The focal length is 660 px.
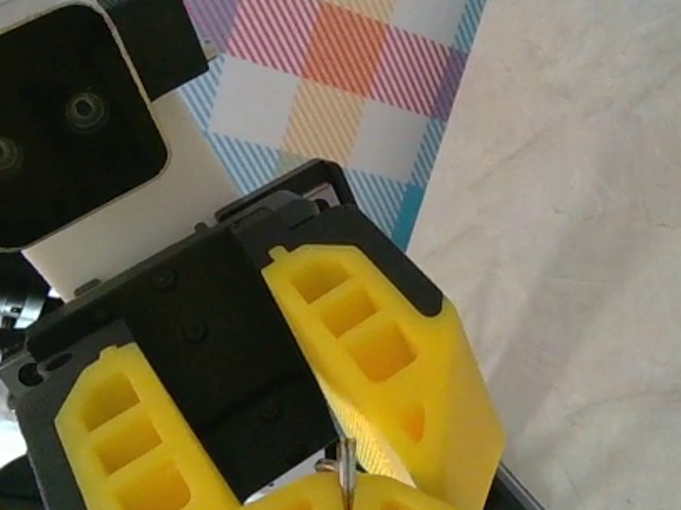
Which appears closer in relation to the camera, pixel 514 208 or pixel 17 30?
pixel 17 30

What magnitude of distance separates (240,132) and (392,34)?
0.215 metres

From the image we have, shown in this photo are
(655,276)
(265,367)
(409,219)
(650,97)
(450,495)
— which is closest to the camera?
(450,495)

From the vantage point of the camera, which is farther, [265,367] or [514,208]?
[514,208]

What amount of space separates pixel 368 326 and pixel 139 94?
0.213ft

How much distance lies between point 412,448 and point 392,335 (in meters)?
0.024

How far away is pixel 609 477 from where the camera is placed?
44.6 cm

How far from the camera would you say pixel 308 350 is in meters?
0.124

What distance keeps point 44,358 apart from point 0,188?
0.125 feet

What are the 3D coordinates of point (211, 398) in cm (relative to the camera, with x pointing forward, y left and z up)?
(16.1, 3.2, -3.5)

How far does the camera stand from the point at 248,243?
0.145 m

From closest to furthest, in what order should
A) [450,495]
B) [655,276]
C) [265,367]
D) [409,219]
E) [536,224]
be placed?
[450,495] → [265,367] → [655,276] → [536,224] → [409,219]

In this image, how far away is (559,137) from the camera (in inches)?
22.25

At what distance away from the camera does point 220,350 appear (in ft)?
0.523

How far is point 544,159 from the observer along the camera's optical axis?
0.578 meters

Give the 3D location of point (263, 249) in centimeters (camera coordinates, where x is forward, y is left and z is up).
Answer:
(14.2, 1.7, 0.1)

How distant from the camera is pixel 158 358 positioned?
15.4 centimetres

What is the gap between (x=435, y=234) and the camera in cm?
72.9

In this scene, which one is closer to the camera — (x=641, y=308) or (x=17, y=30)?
(x=17, y=30)

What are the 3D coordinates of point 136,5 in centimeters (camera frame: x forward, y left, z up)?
(12.4, 3.8, 4.7)

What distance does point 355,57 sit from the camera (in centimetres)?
77.4

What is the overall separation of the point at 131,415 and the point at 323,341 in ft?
0.122

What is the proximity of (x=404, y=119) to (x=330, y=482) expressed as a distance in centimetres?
76.0
